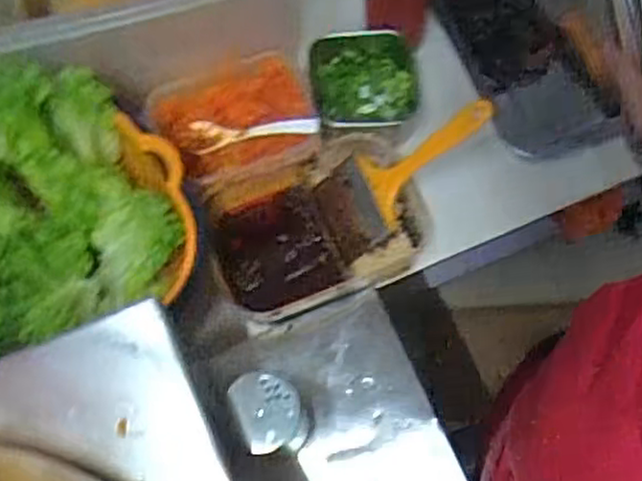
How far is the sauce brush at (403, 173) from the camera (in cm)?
66.0
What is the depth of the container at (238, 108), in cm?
72.0
